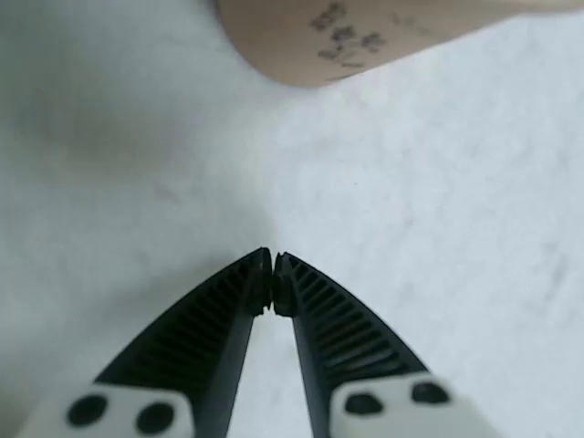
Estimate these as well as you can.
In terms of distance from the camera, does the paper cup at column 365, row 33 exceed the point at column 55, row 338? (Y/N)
N
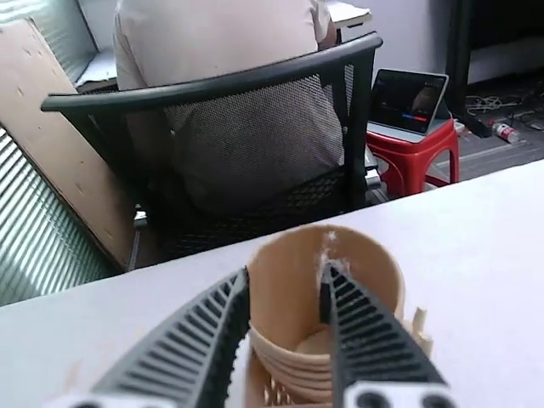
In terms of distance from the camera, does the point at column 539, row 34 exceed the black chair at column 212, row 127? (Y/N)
Y
